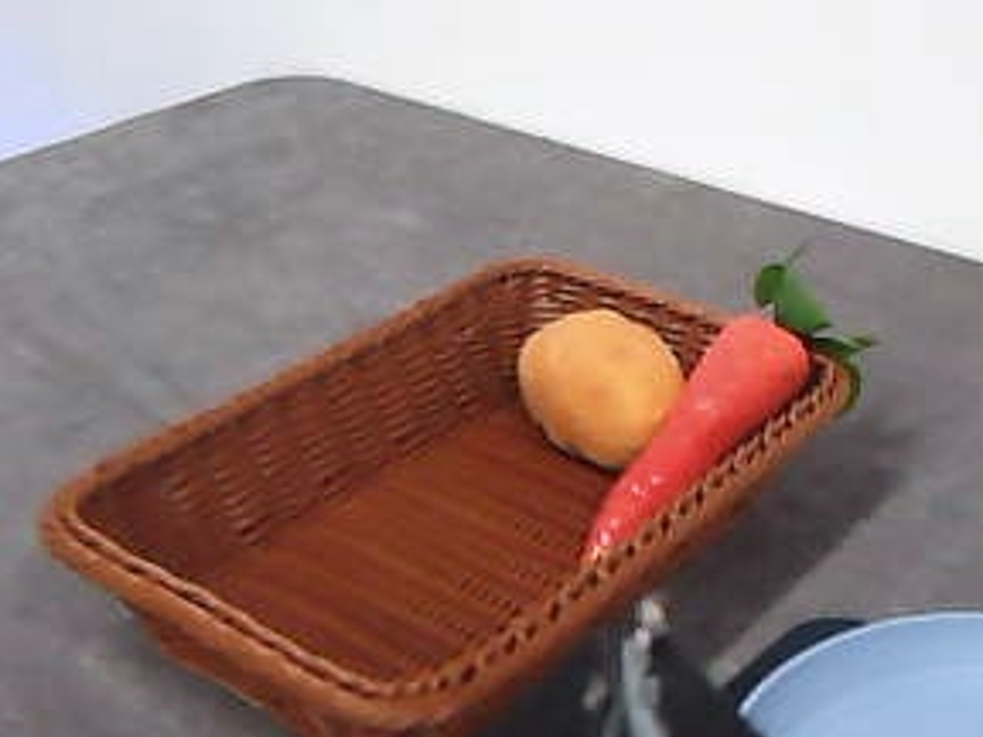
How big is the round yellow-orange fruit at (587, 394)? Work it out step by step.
True span ~ 6.2 cm
Edge pixels: (560, 450), (626, 318)
Span in pixels = sqrt((626 - 560)**2 + (450 - 318)**2) = 148 px
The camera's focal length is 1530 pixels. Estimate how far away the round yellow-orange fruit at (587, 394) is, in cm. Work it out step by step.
Depth = focal length * true span / span in pixels = 1530 * 6.2 / 148 = 64.1 cm
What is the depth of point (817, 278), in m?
0.85
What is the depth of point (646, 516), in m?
0.58
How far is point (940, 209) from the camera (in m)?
0.87
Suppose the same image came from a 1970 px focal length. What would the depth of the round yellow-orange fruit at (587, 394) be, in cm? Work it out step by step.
Depth = focal length * true span / span in pixels = 1970 * 6.2 / 148 = 82.5 cm
